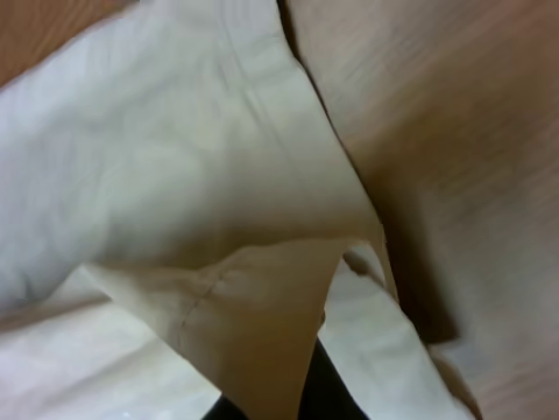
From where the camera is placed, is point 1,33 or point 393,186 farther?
point 1,33

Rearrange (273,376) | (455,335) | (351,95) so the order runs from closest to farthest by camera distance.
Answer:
(273,376) < (351,95) < (455,335)

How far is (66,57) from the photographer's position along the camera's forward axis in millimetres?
224

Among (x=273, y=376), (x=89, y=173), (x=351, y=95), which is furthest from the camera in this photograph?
(x=89, y=173)

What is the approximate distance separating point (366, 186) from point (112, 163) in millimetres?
161

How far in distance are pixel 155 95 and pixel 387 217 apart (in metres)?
0.15

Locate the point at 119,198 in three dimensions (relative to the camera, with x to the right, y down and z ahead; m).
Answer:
(-0.107, -0.007, 0.253)

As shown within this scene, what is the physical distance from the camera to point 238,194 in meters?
0.23

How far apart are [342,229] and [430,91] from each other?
0.08 metres

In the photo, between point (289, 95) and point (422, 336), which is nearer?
point (289, 95)

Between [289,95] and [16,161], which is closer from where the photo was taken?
[289,95]

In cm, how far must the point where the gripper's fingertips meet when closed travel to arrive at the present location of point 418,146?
13.7

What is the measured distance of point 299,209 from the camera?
0.718 feet

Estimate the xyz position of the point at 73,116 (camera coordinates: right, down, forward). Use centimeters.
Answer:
(-13.0, -5.9, 23.9)

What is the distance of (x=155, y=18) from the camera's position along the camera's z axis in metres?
0.21

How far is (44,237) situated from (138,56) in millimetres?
153

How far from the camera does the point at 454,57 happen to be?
0.574ft

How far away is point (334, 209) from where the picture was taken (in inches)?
8.41

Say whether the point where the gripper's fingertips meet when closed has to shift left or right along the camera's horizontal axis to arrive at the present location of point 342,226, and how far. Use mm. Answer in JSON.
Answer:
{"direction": "right", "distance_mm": 35}

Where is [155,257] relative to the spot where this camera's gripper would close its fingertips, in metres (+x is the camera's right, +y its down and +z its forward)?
(-0.083, -0.003, 0.155)

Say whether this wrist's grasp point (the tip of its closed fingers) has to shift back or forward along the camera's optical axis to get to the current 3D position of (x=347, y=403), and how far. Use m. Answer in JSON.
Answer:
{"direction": "back", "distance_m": 0.037}

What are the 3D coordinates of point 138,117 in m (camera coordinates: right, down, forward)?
(-0.085, -0.056, 0.229)

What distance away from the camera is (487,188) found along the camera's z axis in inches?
7.48

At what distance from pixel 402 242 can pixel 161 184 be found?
0.15m

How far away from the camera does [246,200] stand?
0.741ft

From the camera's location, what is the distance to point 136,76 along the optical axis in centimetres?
22.0
